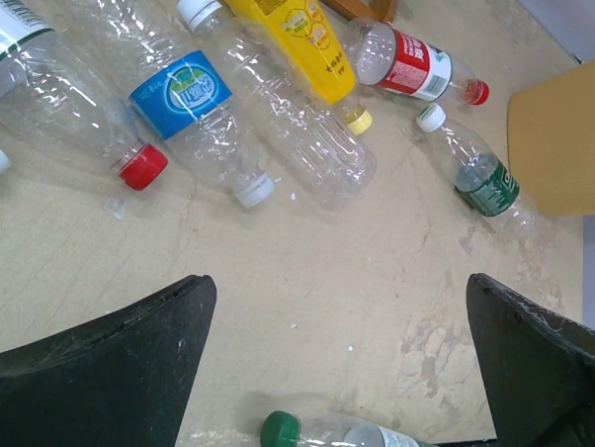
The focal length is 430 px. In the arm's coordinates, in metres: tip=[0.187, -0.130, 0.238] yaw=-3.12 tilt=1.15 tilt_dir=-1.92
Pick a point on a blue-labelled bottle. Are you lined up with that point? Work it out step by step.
Blue-labelled bottle: at (186, 95)
Spot straight below the gripper: (158, 284)
Error right in the image ≈ -0.008 m (measured in the arm's xy plane; from this camera angle, the point appears right of the landing spot)
Error up in the image ≈ 0.130 m
Image right, in the arm's axes = (cos(yaw), sin(yaw)) = (cos(-3.12), sin(-3.12)) = (-1.000, -0.022)
Image up, in the arm's axes = (-sin(yaw), cos(yaw)) = (0.022, -1.000)
Move = error right × image right + error up × image up = -0.008 × (-1.000, -0.022) + 0.130 × (0.022, -1.000) = (0.011, -0.130) m
New position = tip + move = (0.187, -0.130) + (0.011, -0.130) = (0.198, -0.260) m
Length of the move = √(0.011² + (-0.130)²) = 0.130 m
Lined up (within 0.02 m)? 0.130 ≥ 0.02, so no
